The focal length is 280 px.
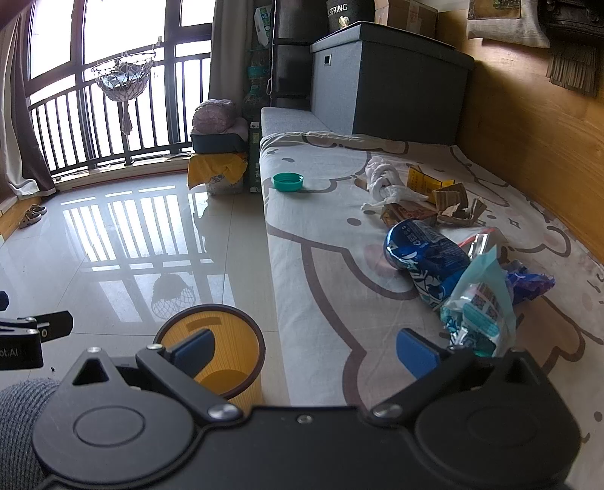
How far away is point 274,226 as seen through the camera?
37.3cm

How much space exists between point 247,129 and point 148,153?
1.005 meters

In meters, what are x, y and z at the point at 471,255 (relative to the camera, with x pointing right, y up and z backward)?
(0.188, 0.008, -0.287)

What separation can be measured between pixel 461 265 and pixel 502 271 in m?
0.045

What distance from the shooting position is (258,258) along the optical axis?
1190 mm

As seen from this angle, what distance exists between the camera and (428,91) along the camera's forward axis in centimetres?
64.3

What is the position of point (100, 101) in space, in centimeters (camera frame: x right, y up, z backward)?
(-165.9, 128.5, -150.6)

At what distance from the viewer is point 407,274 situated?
11.98 inches

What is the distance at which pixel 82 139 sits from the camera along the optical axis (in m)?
1.646

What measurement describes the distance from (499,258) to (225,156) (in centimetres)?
146.9

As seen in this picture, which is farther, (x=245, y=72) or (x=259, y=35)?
(x=245, y=72)

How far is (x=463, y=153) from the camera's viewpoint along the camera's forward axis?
2.423ft

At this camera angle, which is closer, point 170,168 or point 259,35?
point 259,35

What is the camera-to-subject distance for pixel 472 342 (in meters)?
0.184

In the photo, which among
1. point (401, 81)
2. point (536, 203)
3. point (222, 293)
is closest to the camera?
point (536, 203)

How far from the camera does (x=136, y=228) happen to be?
4.421ft

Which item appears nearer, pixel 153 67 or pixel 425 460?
pixel 425 460

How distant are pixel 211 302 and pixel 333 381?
2.859ft

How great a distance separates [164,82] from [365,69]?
1.797 m

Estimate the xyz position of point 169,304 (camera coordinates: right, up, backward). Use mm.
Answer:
(-520, -159, -953)

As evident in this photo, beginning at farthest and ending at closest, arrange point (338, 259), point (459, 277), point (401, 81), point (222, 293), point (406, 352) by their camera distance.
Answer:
1. point (222, 293)
2. point (401, 81)
3. point (338, 259)
4. point (459, 277)
5. point (406, 352)

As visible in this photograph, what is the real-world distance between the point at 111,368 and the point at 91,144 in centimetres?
264.6

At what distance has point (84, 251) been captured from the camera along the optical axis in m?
1.162
